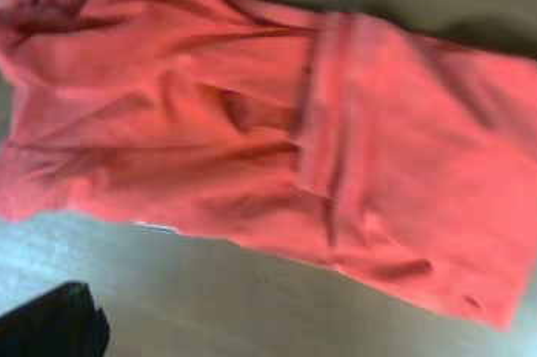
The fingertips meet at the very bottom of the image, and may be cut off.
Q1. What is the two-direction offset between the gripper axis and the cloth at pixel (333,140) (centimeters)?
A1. left by 0.2, down by 5.8

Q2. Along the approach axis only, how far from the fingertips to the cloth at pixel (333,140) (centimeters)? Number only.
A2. 25.0

